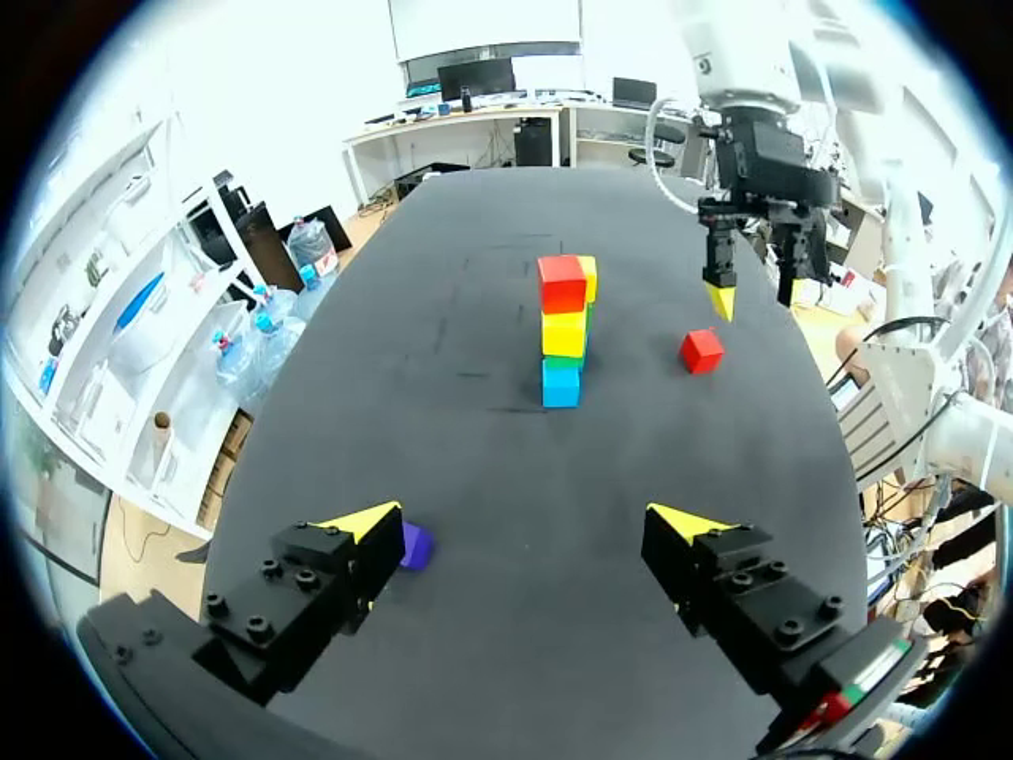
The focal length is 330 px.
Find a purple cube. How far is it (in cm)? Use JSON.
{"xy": [417, 537], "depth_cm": 20.4}
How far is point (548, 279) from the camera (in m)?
0.211
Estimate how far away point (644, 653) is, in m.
0.168
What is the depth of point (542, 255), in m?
0.432
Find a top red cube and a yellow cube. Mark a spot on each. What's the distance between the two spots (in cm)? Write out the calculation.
Top red cube: at (561, 273), depth ≈ 21.4 cm
Yellow cube: at (564, 331), depth ≈ 23.0 cm
Difference in the image plane ≈ 3.8 cm
Depth difference = 23.0 - 21.4 = 1.6 cm
Distance = sqrt(difference in the image plane^2 + depth difference^2) = sqrt(3.8^2 + 1.6^2) = 4.1 cm
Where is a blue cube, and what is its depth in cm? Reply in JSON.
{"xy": [561, 380], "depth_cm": 27.2}
